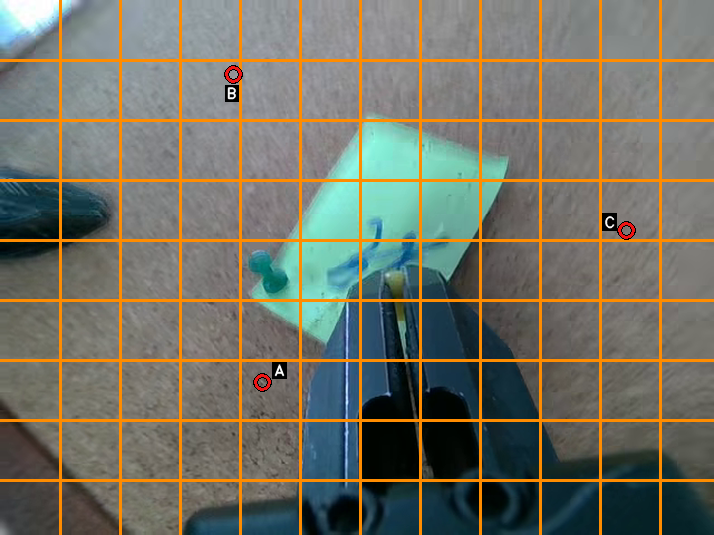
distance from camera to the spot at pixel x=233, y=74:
185 millimeters
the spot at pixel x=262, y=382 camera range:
119 millimeters
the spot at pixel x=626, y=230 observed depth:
120 millimeters
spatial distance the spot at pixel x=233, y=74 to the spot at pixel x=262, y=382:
133 millimeters
